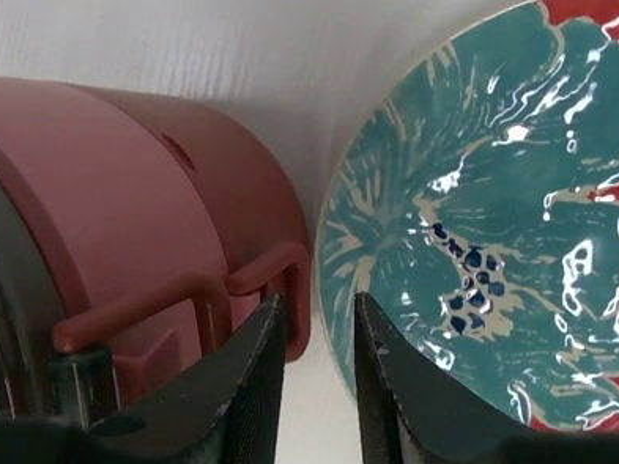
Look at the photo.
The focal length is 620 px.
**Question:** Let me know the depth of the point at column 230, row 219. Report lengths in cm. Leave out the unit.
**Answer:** 19.0

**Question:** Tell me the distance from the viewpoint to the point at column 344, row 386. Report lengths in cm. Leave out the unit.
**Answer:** 25.9

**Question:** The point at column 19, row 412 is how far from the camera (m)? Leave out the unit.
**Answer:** 0.111

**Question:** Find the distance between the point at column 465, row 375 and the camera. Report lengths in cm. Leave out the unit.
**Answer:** 25.7

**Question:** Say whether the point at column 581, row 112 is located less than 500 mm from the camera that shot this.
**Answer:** Yep.

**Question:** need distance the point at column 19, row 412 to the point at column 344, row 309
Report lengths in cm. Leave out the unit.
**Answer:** 16.1

